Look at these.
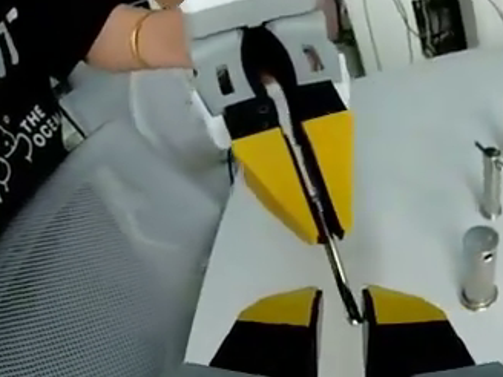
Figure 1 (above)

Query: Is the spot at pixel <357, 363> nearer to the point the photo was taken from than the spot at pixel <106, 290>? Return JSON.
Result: {"answer": true}
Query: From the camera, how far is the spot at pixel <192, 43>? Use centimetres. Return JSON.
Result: {"answer_cm": 17.3}
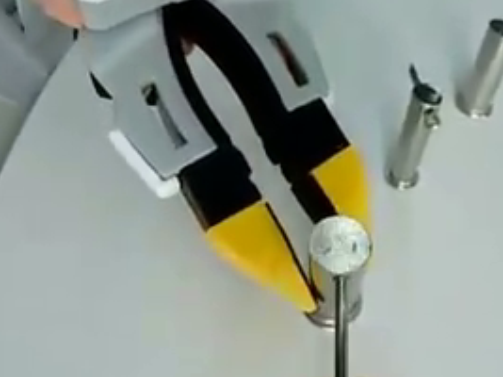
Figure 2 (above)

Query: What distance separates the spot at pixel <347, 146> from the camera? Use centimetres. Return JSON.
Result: {"answer_cm": 14.6}
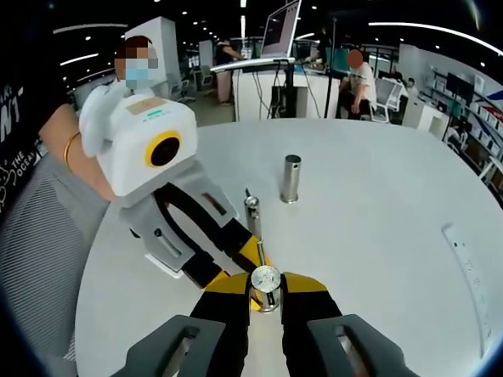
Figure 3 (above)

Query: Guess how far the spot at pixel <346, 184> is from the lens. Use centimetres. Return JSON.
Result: {"answer_cm": 26.4}
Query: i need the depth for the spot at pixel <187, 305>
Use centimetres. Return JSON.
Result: {"answer_cm": 14.2}
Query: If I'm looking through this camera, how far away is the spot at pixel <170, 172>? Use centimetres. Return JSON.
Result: {"answer_cm": 12.5}
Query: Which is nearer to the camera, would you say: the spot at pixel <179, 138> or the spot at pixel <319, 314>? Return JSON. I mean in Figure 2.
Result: {"answer": "spot at pixel <179, 138>"}
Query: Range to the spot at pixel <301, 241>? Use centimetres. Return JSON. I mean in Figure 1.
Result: {"answer_cm": 29.3}
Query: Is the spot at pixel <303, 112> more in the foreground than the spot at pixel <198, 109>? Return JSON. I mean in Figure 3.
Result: {"answer": true}
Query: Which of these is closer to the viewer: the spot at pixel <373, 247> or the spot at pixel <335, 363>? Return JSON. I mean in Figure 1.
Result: {"answer": "spot at pixel <335, 363>"}
